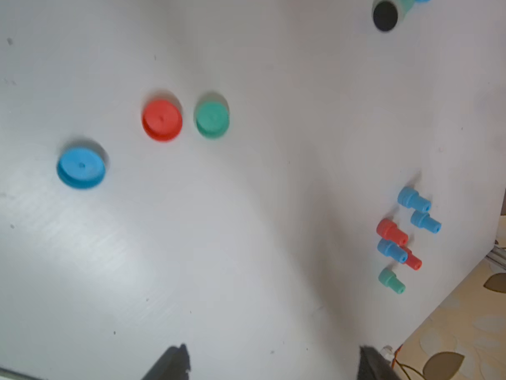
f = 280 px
Horizontally speaking, is the red cap at x=161, y=120 right of the tool tip? Return a boolean.
False
Robot, is the green cap at x=212, y=118 under 10 cm from your finger tips? Return a boolean.
False
how far ahead along the gripper direction is the red cap at x=161, y=120
Give it in cm. No need to be exact. Just the number.
14
To center the gripper's aim on the red cap at x=161, y=120, which vertical direction in the camera picture?
up
